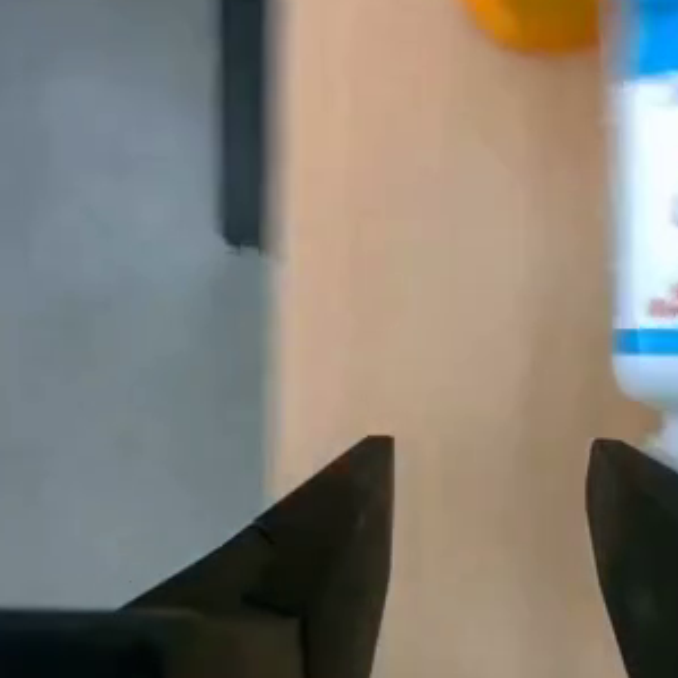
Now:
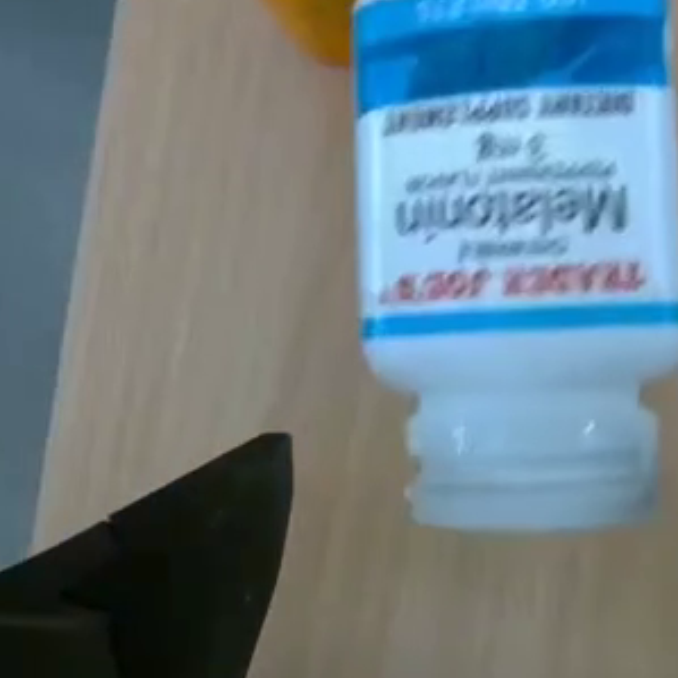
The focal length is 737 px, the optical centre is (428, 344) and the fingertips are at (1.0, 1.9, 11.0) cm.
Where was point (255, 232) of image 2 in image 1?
[462, 240]
